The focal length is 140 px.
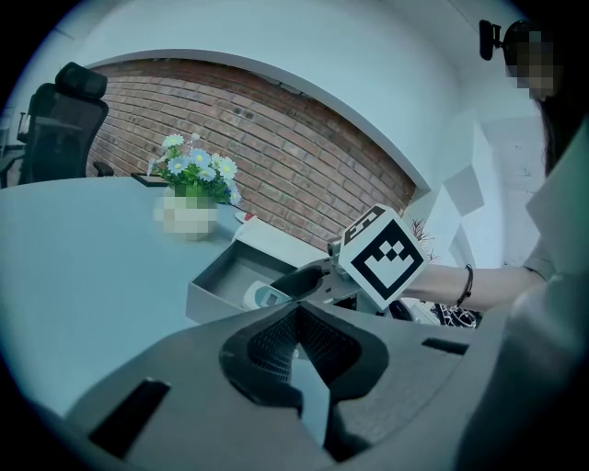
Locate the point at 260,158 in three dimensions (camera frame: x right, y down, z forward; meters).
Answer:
(-0.166, -0.369, 0.616)

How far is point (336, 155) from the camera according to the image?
64.9 cm

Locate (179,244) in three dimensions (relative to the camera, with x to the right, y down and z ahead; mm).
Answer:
(-216, 18, 217)

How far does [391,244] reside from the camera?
0.330ft

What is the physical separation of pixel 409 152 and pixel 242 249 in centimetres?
89.4

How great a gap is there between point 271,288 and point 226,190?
194 millimetres

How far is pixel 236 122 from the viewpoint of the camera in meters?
0.548

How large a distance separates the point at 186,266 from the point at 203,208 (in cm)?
11.7

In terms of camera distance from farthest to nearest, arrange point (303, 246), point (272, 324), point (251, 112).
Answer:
1. point (251, 112)
2. point (303, 246)
3. point (272, 324)

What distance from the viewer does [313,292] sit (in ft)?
0.451

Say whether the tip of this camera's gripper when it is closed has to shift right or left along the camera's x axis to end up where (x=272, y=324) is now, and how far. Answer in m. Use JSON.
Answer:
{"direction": "left", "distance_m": 0.021}

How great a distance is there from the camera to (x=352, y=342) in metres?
0.053

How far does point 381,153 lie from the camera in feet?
2.180

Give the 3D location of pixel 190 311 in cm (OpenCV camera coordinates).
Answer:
(-11.2, 8.2, 11.6)

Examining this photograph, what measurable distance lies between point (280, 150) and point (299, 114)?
0.219 metres

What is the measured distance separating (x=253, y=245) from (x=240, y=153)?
0.594 metres

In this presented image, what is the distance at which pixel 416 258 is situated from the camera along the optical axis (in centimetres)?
9.6

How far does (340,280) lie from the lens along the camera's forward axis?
0.135 meters

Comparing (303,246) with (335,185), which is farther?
(335,185)

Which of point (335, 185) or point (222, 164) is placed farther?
point (335, 185)

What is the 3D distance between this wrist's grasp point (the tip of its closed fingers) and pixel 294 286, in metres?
0.109

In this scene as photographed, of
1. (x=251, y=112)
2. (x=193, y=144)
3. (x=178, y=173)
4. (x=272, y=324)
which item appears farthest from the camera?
(x=251, y=112)

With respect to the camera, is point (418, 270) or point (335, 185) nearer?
point (418, 270)

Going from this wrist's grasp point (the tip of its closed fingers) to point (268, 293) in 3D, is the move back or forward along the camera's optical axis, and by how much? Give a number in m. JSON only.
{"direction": "forward", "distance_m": 0.066}

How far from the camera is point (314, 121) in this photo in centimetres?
58.9

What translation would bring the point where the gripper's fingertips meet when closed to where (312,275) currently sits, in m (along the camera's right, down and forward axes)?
(0.018, 0.008, 0.092)

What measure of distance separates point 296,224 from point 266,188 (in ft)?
0.800
